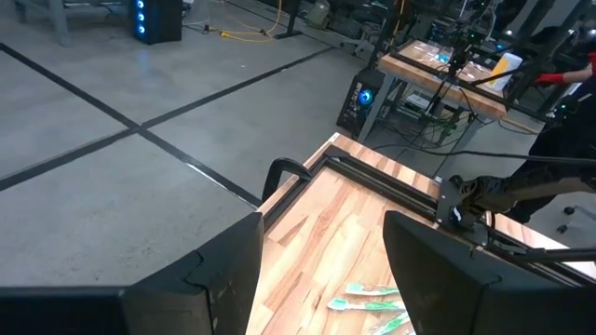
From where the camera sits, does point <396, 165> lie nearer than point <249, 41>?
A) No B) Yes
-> B
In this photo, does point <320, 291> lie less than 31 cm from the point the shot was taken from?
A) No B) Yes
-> A
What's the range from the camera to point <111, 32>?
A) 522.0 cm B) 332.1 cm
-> B
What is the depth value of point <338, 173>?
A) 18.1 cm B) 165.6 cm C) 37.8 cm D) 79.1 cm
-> D
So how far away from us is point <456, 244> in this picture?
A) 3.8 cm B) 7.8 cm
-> B
